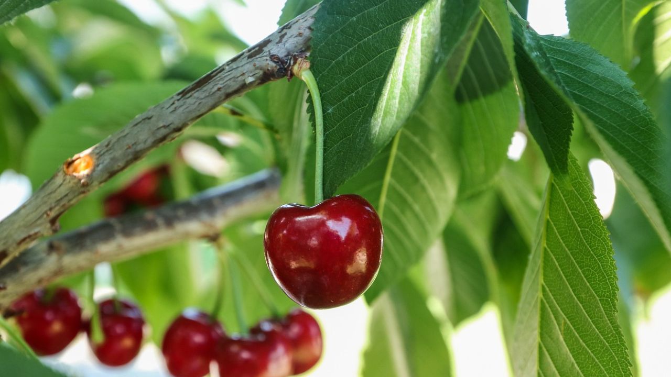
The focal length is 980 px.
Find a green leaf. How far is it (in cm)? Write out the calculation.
Location: (413, 186)
Endpoints: (371, 300), (441, 75)
Size in the image = √((441 − 371)² + (300 − 75)²) = 236 px
Physical size ≈ 6.7 cm
Distance from the camera = focal length × physical size / size in the image = 980 × 6.7 / 236 = 27.8 cm
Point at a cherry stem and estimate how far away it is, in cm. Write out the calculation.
Location: (319, 123)
Endpoints: (306, 60), (323, 198)
Size in the image = √((323 − 306)² + (198 − 60)²) = 139 px
Physical size ≈ 2.9 cm
Distance from the camera = focal length × physical size / size in the image = 980 × 2.9 / 139 = 20.4 cm
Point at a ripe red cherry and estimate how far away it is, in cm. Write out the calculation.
Location: (324, 250)
Endpoints: (269, 268), (381, 232)
Size in the image = √((381 − 269)² + (268 − 232)²) = 118 px
Physical size ≈ 2.5 cm
Distance from the camera = focal length × physical size / size in the image = 980 × 2.5 / 118 = 20.8 cm
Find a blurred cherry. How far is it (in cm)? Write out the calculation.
Location: (48, 319)
Endpoints: (35, 352), (62, 288)
Size in the image = √((62 − 35)² + (352 − 288)²) = 69 px
Physical size ≈ 2.3 cm
Distance from the camera = focal length × physical size / size in the image = 980 × 2.3 / 69 = 32.7 cm
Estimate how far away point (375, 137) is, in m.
0.195
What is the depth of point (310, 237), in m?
0.203
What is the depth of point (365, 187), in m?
0.269
